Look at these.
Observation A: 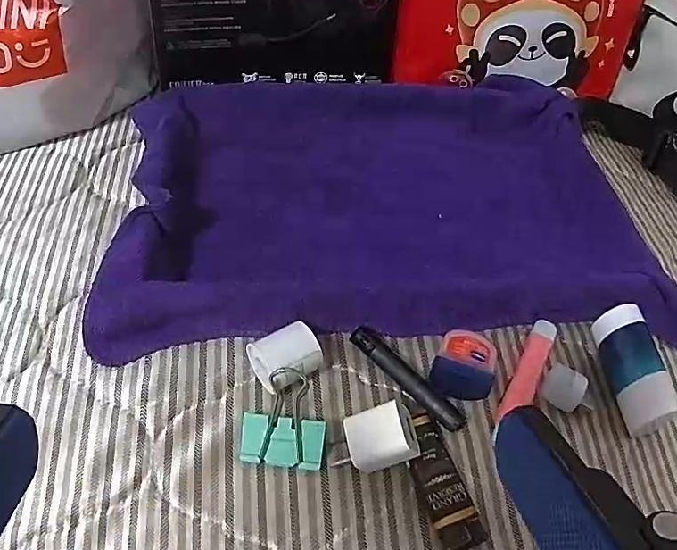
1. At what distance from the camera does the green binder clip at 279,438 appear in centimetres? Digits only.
26.2
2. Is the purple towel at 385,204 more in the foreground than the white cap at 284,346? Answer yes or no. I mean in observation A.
no
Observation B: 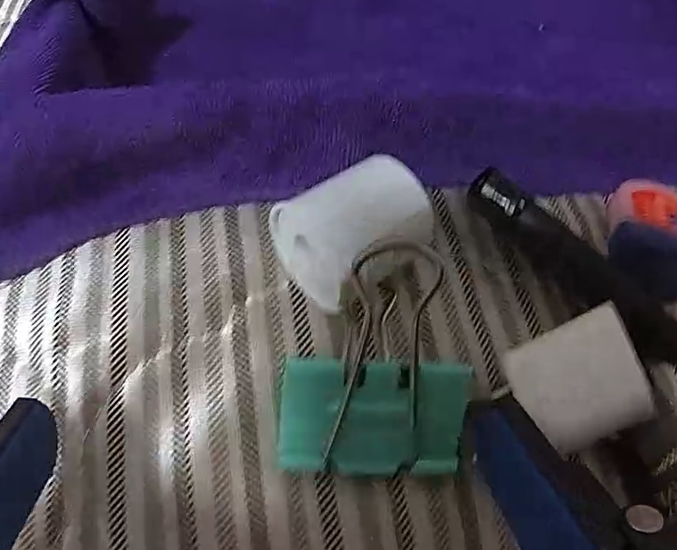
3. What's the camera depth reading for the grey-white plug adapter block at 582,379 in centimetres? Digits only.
10.9
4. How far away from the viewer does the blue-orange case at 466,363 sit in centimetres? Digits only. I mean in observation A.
28.7
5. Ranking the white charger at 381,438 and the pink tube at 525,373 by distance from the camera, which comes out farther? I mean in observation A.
pink tube
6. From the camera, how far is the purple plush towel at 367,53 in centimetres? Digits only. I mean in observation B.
19.3
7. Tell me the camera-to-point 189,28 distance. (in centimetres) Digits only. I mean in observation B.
19.3
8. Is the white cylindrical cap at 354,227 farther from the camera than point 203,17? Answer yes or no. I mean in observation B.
no
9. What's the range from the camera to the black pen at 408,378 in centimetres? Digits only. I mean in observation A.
28.4
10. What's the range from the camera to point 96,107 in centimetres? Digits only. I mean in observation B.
12.1
